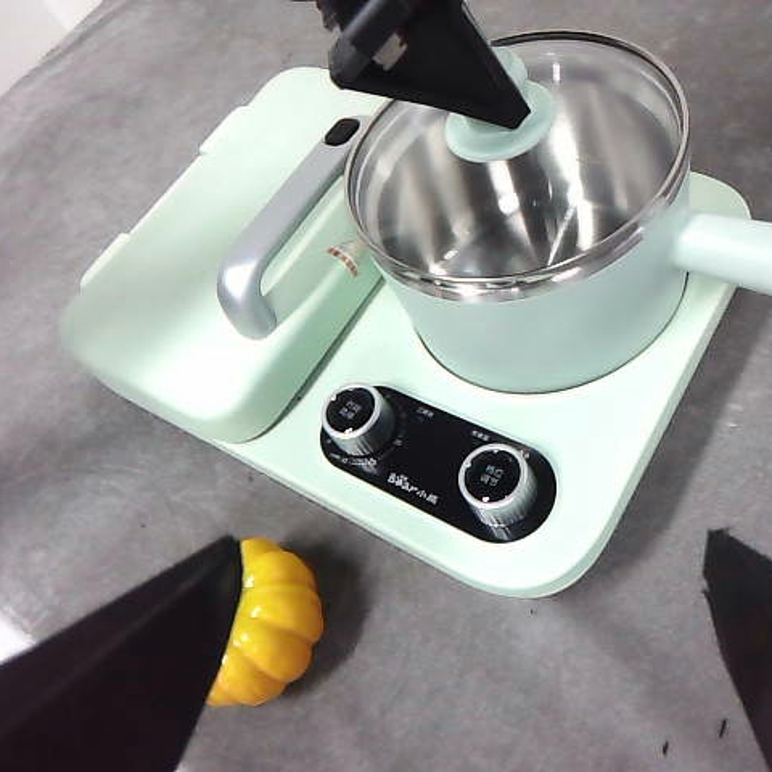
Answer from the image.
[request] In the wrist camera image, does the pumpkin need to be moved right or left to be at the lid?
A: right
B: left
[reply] A: right
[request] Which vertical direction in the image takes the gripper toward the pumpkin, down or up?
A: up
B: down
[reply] B: down
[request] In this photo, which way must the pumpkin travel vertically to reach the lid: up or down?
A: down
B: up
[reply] B: up
